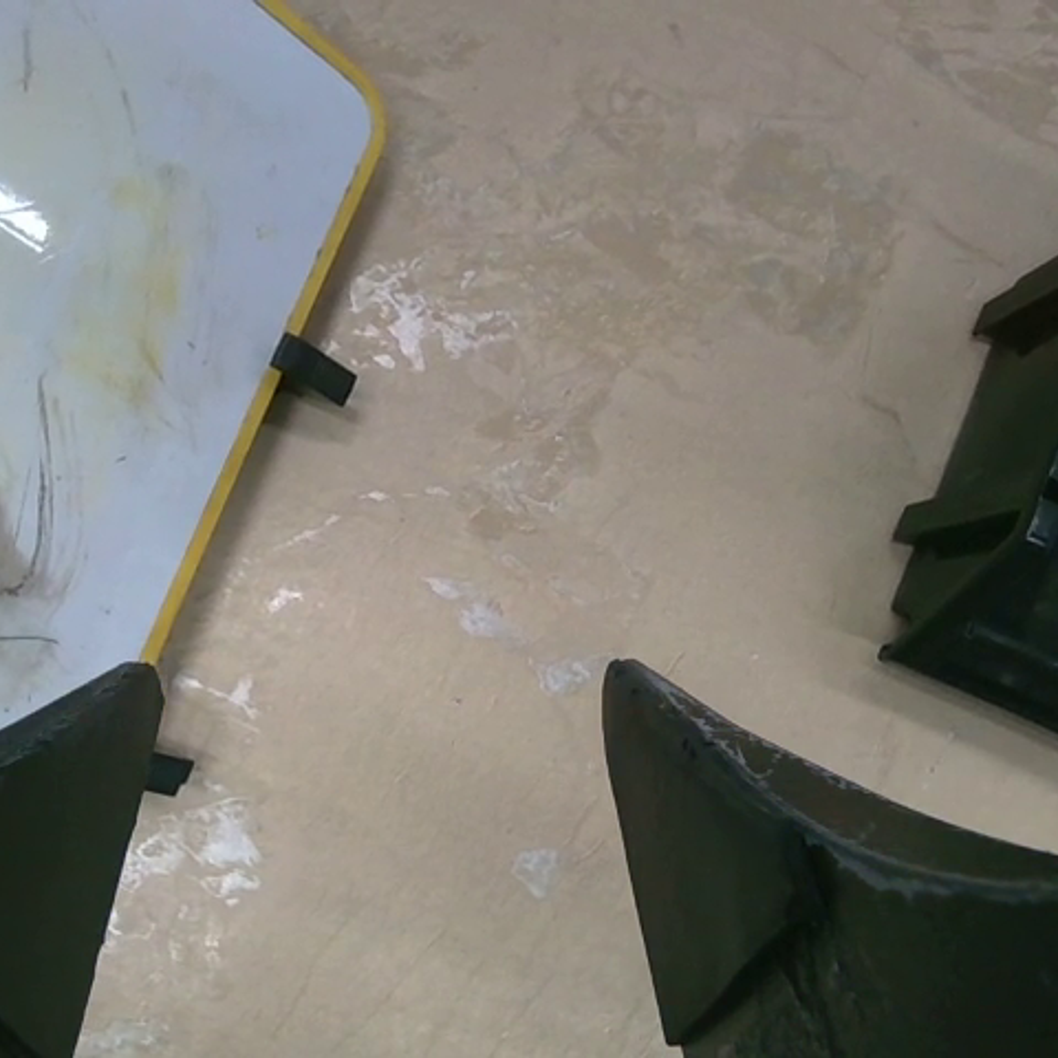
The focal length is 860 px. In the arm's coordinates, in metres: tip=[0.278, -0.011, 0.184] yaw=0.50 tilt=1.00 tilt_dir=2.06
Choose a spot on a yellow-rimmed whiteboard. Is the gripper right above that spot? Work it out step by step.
Yellow-rimmed whiteboard: pixel (25, 232)
Going straight down, the gripper lands at: (391, 683)
Gap right in the picture: about -0.111 m
Gap up in the picture: about 0.133 m
Picture right, in the arm's axes = (cos(yaw), sin(yaw)) = (cos(0.50), sin(0.50)) = (0.878, 0.479)
Picture up, in the arm's axes = (-sin(yaw), cos(yaw)) = (-0.479, 0.878)
Move = gap right * picture right + gap up * picture up = -0.111 * (0.878, 0.479) + 0.133 * (-0.479, 0.878) = (-0.161, 0.064) m
New position = tip + move = (0.278, -0.011) + (-0.161, 0.064) = (0.117, 0.053) m
Distance to move = sqrt((-0.161)^2 + 0.064^2) = 0.173 m
Lined up (within 0.02 m)? 0.173 >= 0.02, so no
